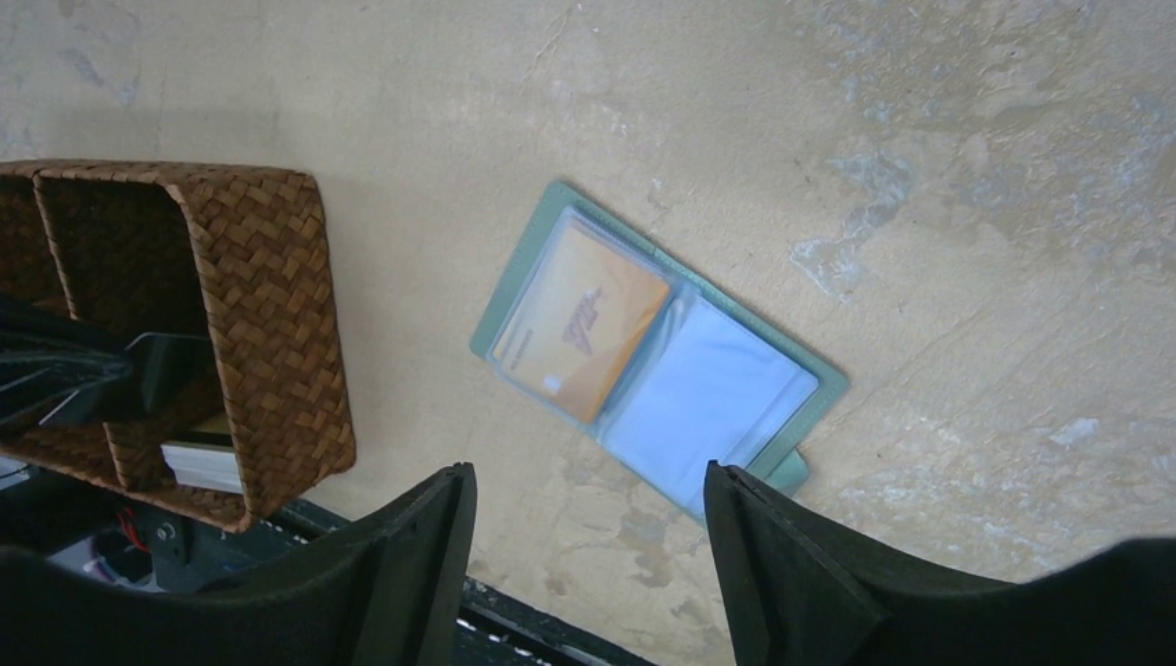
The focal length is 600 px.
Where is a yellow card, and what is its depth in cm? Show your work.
Location: (594, 297)
Edge pixels: (526, 292), (632, 355)
Span in the image = √((632 − 526)² + (355 − 292)²) = 123 px
True span ≈ 5.9 cm
Distance = focal length × true span / span in the image = 600 × 5.9 / 123 = 28.8 cm
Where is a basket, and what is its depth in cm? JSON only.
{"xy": [165, 246], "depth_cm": 36.2}
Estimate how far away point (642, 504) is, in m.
0.32
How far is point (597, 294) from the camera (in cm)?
27.7
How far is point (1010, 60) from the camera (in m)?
0.21
